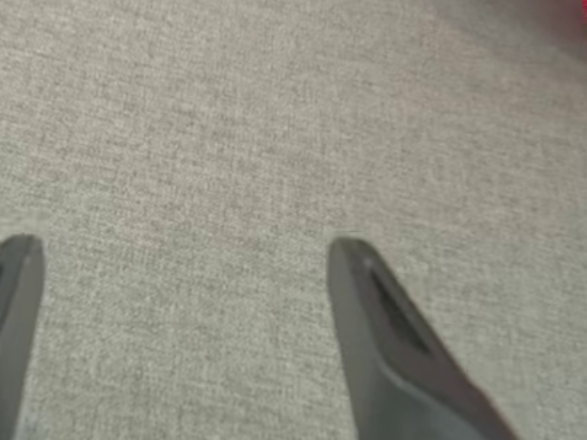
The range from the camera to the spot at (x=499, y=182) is 212 mm.
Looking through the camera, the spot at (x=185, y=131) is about 183 mm away.
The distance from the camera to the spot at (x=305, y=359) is 157 mm.
